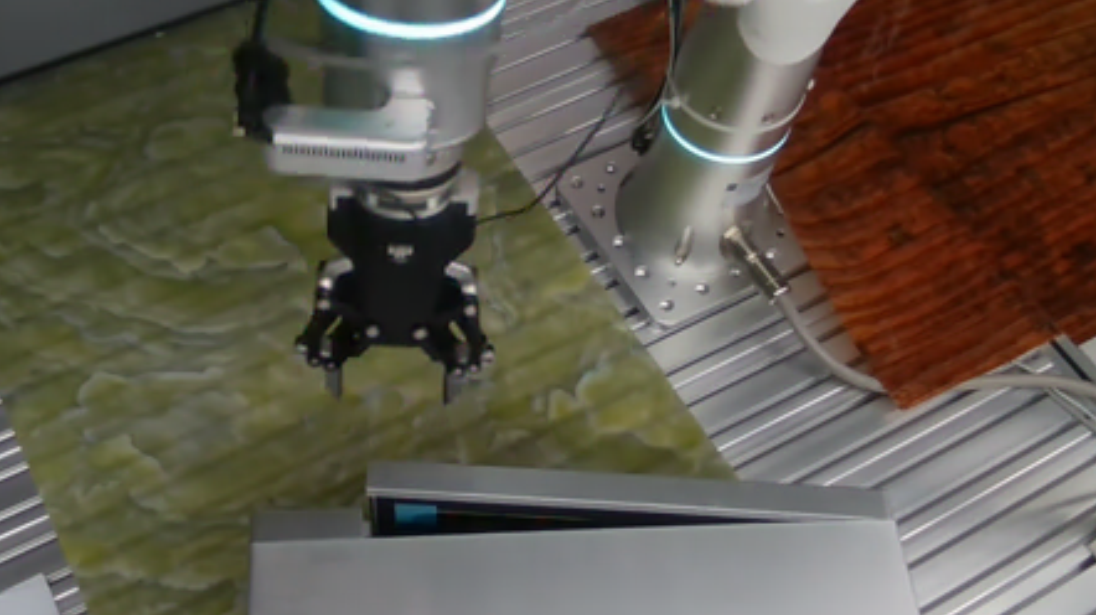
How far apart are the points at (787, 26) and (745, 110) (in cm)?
10.2
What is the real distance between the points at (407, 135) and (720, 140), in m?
0.528
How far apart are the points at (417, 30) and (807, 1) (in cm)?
46.5
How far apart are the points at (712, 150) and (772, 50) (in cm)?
13.1
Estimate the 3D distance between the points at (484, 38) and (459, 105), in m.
0.037
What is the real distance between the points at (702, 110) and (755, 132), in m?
0.053
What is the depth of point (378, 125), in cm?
62.2
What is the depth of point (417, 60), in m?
0.593
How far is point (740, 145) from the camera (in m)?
1.062
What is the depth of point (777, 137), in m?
1.075
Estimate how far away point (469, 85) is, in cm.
61.3
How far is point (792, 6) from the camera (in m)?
0.909
